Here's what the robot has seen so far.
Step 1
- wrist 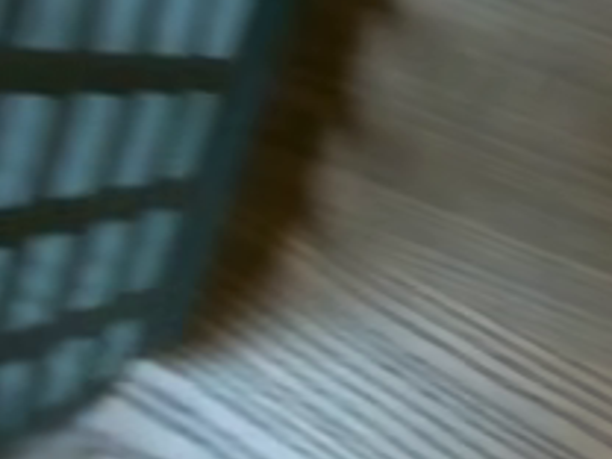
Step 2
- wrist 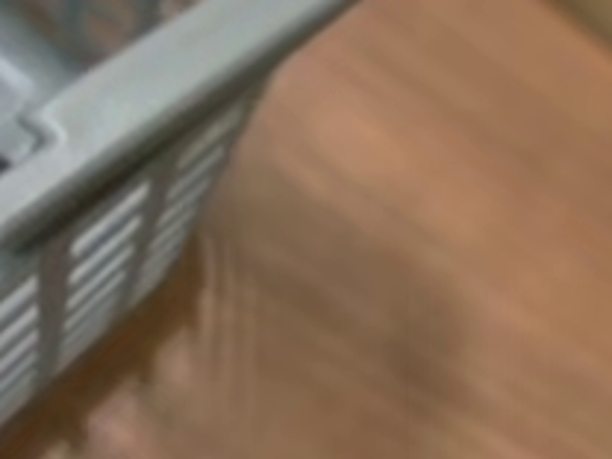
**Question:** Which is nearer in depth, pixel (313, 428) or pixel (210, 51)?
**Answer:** pixel (210, 51)

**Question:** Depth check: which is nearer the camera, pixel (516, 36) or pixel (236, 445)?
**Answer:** pixel (236, 445)

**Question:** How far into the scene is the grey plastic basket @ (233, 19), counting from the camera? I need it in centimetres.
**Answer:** 18.5

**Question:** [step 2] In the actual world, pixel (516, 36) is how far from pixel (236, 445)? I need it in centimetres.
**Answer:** 28.5

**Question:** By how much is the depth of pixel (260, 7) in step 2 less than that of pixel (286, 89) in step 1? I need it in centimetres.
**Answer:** 14.1

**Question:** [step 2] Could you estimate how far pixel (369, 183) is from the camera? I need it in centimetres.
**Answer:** 49.5

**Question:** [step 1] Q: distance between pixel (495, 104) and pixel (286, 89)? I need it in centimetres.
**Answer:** 7.3

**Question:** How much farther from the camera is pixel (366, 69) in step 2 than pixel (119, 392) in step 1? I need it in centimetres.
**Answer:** 14.8

